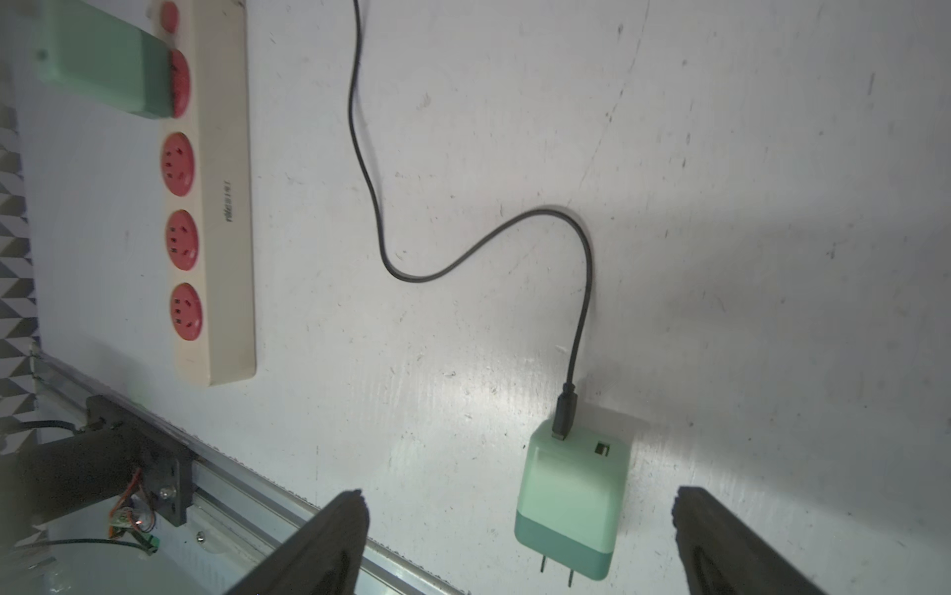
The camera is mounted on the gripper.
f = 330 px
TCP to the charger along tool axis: 2.1 centimeters
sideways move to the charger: 2.2 centimeters right
